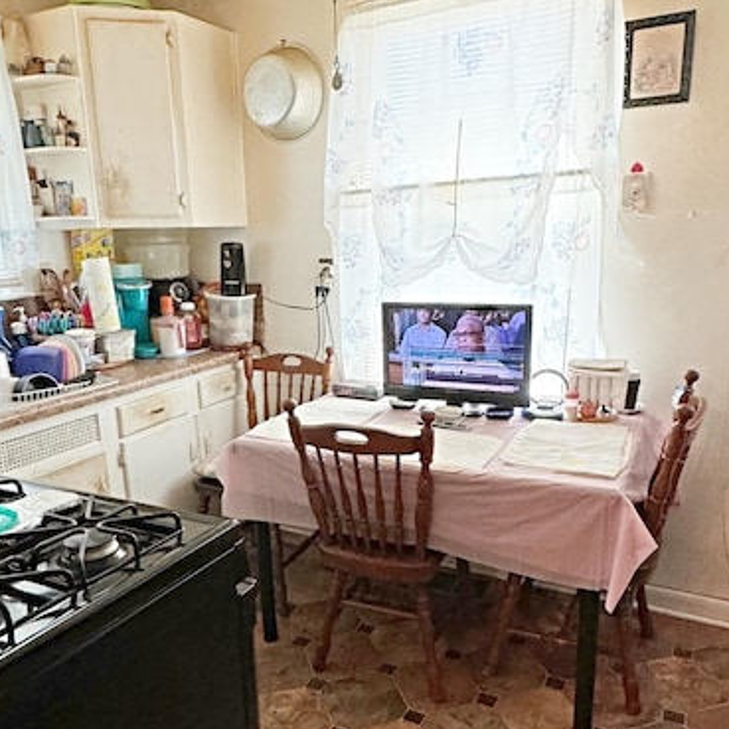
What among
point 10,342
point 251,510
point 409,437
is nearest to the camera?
point 409,437

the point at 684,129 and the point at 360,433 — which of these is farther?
the point at 684,129

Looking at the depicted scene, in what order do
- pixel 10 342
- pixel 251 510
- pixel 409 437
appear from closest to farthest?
1. pixel 409 437
2. pixel 251 510
3. pixel 10 342

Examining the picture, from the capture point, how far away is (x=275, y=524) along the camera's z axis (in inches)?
89.8

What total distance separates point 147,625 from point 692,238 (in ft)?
6.92

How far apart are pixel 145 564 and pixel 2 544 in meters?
0.24

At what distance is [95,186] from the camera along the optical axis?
274 cm

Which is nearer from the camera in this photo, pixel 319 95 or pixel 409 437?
pixel 409 437

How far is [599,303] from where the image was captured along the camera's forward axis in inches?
97.3

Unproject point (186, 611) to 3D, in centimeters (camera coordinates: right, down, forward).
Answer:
(-27, 38, 101)

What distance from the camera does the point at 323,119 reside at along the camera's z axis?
2895mm

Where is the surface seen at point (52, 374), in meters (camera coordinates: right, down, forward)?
(-1.13, 0.04, 2.44)

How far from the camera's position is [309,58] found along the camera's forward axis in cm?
285

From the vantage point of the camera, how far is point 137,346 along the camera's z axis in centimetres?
302

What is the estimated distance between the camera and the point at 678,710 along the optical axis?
6.54 ft

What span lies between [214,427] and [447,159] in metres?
1.46

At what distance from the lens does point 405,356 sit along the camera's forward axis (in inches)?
98.4

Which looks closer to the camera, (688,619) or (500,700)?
(500,700)

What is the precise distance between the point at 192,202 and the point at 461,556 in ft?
5.94

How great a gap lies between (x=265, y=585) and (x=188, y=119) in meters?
1.87

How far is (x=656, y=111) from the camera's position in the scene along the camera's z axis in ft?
7.65

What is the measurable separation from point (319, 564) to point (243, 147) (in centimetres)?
187

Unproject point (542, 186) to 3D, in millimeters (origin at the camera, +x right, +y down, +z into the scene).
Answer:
(608, -605, 2436)
